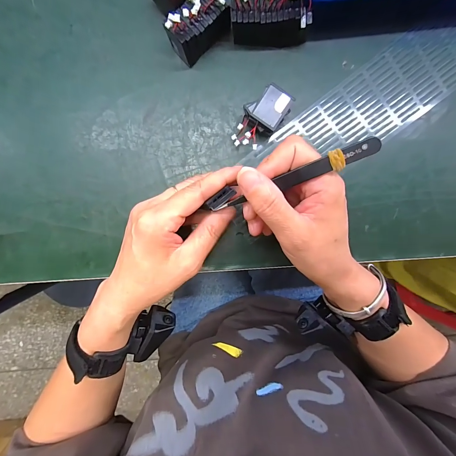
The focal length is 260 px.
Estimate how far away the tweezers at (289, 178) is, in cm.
18.3
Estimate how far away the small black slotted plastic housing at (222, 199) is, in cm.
20.7
